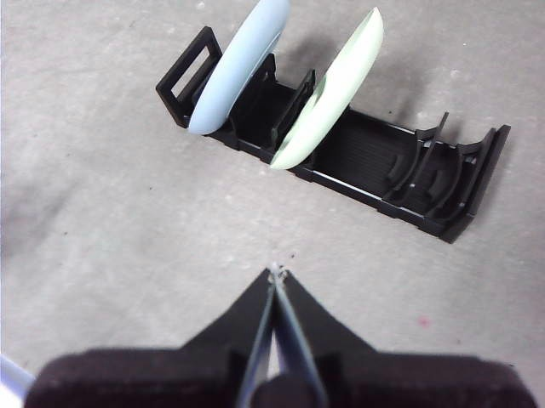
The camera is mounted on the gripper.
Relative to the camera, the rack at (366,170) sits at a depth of 48.2 centimeters.
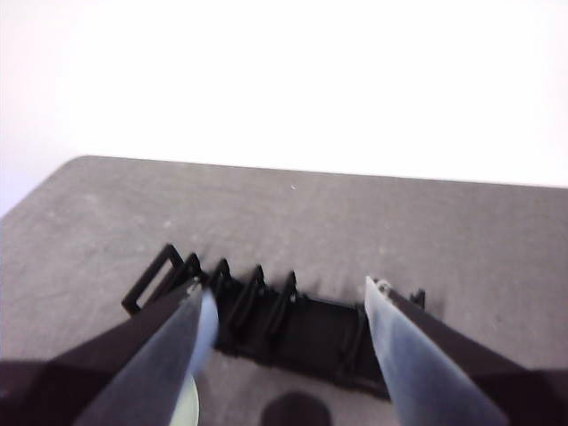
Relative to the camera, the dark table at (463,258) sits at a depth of 61.0 centimeters.
